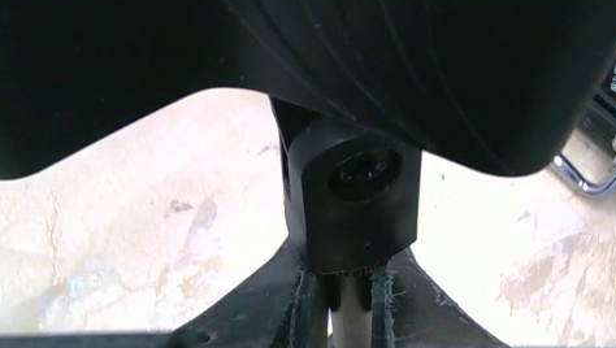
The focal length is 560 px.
Prompt: At what distance from the camera does point 152,305 appear?
Response: 34.6 centimeters.

Prompt: Find the distance between point 459,240 and the camera.
Response: 34.3 centimeters.

Prompt: Give me the depth of point 160,236.
Response: 36.4 centimeters.

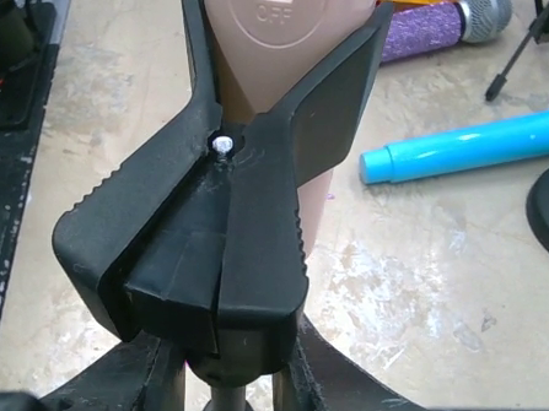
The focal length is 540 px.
Prompt: At what distance from the camera does point 263,259 appear?
Response: 8.0 centimeters.

Prompt: Find the distance between point 545,107 and the camera.
Response: 49.5 centimeters.

Prompt: Give me the depth of point 62,302.
Response: 38.3 centimeters.

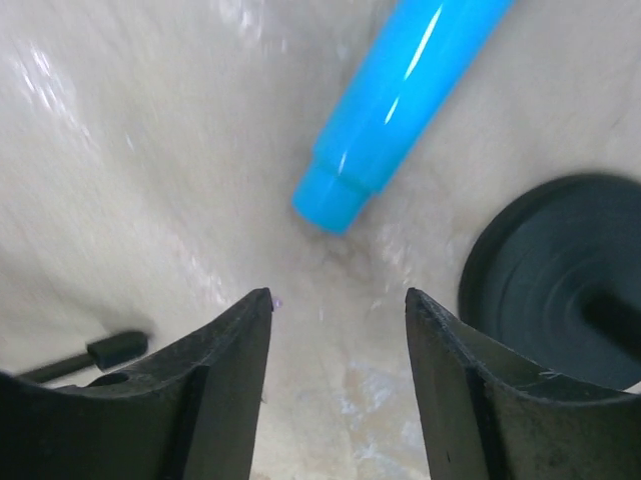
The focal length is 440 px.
Prompt: At what distance from the camera does point 18,74 appear?
Response: 16.2 centimeters.

Prompt: Find the distance between point 226,200 and the camera.
Response: 17.8 centimeters.

Prompt: Give me the depth of point 142,401.
Response: 5.8 centimeters.

